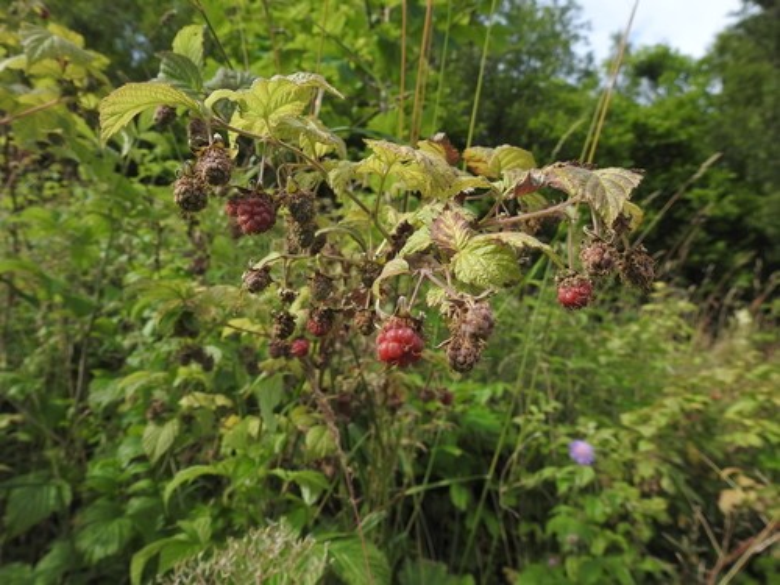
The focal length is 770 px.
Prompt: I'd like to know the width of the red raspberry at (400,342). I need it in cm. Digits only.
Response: 1.7

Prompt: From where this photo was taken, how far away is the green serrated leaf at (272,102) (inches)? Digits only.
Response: 11.7

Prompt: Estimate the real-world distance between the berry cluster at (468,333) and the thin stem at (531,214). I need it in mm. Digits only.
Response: 75

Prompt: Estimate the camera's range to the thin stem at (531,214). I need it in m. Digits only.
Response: 0.306

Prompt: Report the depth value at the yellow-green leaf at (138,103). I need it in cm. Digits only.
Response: 29.2

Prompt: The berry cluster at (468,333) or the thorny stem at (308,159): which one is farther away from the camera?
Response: thorny stem

